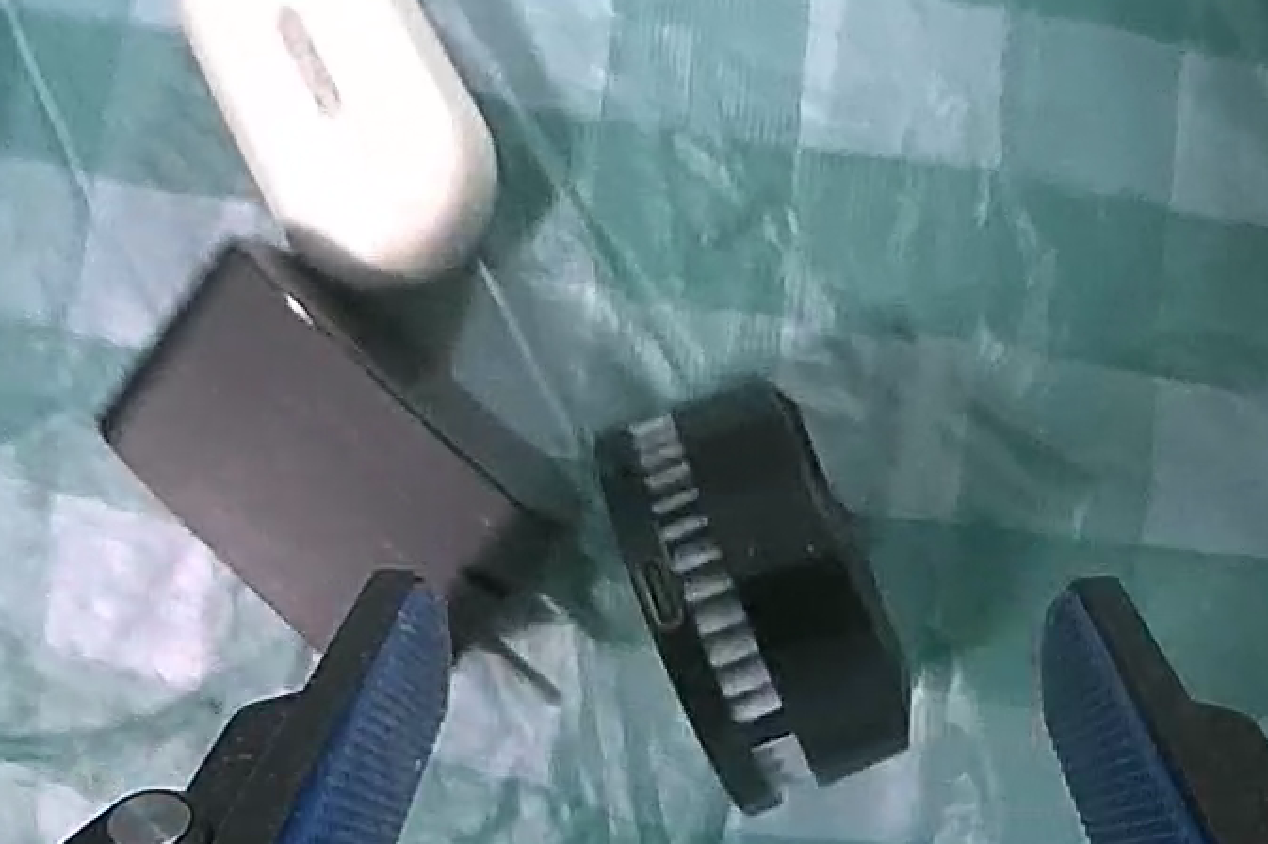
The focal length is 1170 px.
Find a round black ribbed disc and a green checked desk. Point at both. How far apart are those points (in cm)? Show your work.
Round black ribbed disc: pixel (750, 575), depth ≈ 13.6 cm
Green checked desk: pixel (1165, 251), depth ≈ 19.6 cm
Gap in the image plane ≈ 8.5 cm
Depth gap = 19.6 - 13.6 = 6.0 cm
Straight-line distance = sqrt(gap in the image plane^2 + depth gap^2) = sqrt(8.5^2 + 6.0^2) = 10.4 cm
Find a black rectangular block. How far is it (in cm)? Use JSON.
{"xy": [309, 449], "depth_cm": 15.3}
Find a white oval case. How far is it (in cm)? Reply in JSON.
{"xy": [338, 80], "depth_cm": 17.0}
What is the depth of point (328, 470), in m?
0.153
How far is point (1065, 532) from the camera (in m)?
0.193
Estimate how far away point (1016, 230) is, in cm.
19.6
